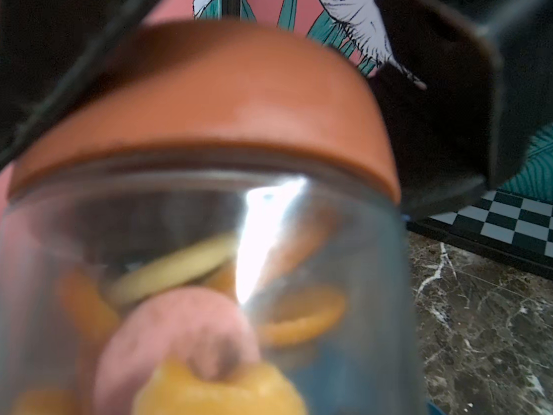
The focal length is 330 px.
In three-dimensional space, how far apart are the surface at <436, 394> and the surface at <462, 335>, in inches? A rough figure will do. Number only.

3

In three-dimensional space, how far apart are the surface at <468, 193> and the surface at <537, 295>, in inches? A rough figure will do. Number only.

18

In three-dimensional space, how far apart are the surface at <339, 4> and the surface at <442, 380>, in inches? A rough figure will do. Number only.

22

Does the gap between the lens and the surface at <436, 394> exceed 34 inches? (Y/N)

N

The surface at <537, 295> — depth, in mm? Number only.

475

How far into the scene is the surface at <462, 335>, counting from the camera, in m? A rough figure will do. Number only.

0.41

